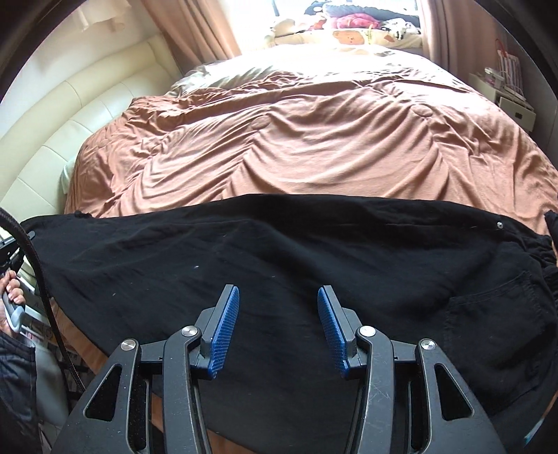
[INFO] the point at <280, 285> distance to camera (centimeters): 16.6
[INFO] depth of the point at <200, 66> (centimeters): 112.7
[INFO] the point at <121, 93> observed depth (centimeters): 87.9
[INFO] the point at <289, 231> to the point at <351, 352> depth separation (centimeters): 13.0
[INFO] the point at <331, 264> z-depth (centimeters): 16.8
